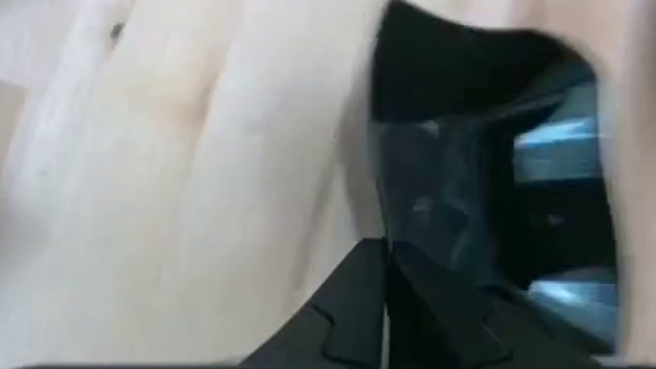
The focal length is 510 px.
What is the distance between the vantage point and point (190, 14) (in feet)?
0.533

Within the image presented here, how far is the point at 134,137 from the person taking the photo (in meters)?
0.158

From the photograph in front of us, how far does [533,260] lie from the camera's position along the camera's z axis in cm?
12.2

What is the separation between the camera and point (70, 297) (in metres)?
0.152

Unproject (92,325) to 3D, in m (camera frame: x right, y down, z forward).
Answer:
(-0.069, 0.041, 0.152)

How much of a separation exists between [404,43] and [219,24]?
0.202 feet

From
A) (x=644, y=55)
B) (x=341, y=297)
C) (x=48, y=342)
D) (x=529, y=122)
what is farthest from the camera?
(x=644, y=55)

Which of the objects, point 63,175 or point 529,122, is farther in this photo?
point 63,175

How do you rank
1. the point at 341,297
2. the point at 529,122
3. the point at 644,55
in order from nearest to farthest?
the point at 341,297 → the point at 529,122 → the point at 644,55

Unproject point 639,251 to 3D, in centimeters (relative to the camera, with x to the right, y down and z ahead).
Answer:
(10.6, 2.3, 17.2)

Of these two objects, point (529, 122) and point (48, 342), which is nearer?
point (529, 122)

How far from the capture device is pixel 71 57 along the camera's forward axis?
0.157m

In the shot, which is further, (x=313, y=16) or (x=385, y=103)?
(x=313, y=16)

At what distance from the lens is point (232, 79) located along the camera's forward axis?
6.39 inches

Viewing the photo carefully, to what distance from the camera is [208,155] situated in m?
0.160

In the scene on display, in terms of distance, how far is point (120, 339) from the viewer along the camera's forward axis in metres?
0.152

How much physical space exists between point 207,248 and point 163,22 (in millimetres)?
72

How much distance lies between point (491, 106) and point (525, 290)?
0.149 feet

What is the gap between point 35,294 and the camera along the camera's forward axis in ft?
0.495

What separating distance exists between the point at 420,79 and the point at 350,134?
0.038m

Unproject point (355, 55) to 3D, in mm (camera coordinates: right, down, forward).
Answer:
(9, -42, 167)

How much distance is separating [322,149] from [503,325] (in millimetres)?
103

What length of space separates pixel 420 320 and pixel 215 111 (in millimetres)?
104
